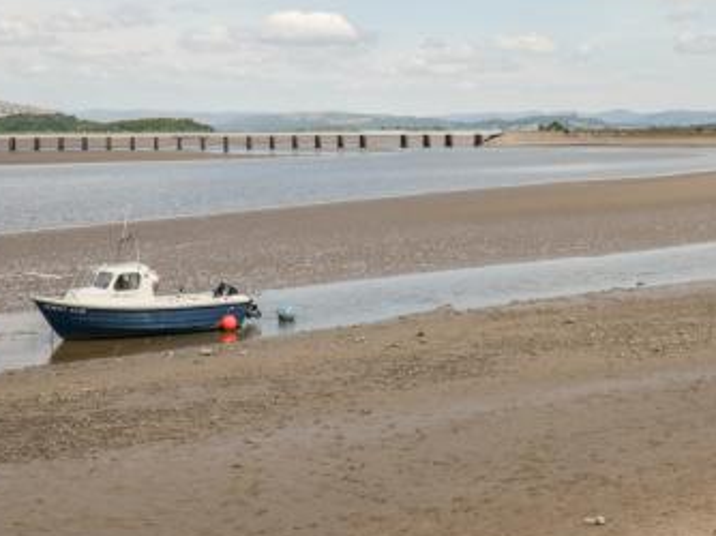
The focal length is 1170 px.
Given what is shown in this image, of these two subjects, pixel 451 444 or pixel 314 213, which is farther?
pixel 314 213

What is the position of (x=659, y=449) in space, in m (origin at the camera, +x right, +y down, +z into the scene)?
(3.65, 2.18, 14.47)

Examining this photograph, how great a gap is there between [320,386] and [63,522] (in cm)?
658

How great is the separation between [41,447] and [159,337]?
10493mm

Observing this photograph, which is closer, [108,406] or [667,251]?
[108,406]

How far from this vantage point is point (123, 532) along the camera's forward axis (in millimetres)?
12301

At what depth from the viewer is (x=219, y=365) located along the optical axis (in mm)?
21013

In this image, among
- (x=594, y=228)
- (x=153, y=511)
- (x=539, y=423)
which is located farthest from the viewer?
(x=594, y=228)

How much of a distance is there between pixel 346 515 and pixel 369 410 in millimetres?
4517

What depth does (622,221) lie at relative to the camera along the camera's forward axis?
47.0 metres

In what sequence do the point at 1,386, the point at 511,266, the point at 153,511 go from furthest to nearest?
the point at 511,266
the point at 1,386
the point at 153,511

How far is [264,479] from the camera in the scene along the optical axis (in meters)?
13.9

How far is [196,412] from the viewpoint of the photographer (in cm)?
1731

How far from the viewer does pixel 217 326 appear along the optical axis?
25.8m

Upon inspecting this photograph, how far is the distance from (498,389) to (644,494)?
5546mm

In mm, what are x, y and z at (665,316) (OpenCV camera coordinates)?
(6396, 986, 24545)

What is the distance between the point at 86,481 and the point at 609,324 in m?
12.6

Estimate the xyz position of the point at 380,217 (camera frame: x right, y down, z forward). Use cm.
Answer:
(94, -212, 4880)

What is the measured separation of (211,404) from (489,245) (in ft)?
77.3

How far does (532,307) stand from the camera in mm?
26528

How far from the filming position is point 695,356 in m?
20.1

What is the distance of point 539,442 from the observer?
593 inches

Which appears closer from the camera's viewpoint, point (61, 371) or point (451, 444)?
point (451, 444)
